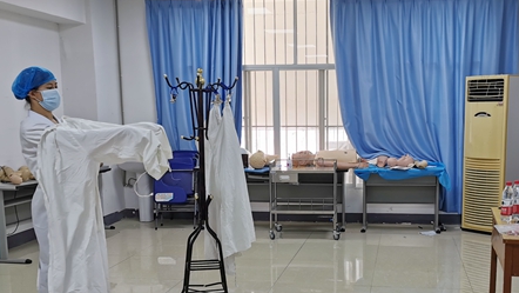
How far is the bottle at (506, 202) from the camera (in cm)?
370.9
